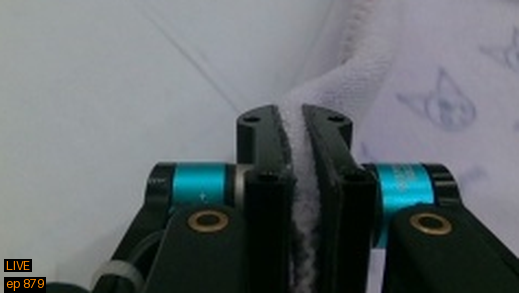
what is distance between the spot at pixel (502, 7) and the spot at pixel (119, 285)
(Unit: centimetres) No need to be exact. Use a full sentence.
The actual distance between the spot at pixel (502, 7) and the spot at pixel (119, 285) is close to 23 cm.
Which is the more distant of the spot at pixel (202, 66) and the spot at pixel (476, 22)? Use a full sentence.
Given the spot at pixel (202, 66) and the spot at pixel (476, 22), the farther one from the lens is the spot at pixel (476, 22).
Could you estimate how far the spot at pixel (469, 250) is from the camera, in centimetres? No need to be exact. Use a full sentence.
The distance between the lens and the spot at pixel (469, 250) is 7 cm.
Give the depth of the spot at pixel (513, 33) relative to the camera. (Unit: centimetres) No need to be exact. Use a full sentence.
From the viewpoint of this photo, the spot at pixel (513, 33) is 22 cm away.
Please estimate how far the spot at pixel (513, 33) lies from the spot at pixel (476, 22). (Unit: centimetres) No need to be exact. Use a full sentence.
The real-world distance between the spot at pixel (513, 33) and the spot at pixel (476, 22) is approximately 2 cm.
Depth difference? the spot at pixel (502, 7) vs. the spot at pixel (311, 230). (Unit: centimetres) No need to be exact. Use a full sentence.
The distance from the camera to the spot at pixel (502, 7) exceeds that to the spot at pixel (311, 230) by 14 cm.
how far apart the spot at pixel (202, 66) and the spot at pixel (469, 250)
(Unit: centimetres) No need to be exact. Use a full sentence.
Going straight from the spot at pixel (202, 66) to the spot at pixel (469, 250) covers 13 cm.
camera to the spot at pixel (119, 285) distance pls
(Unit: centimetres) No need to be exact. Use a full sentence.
The spot at pixel (119, 285) appears at a camera distance of 6 cm.
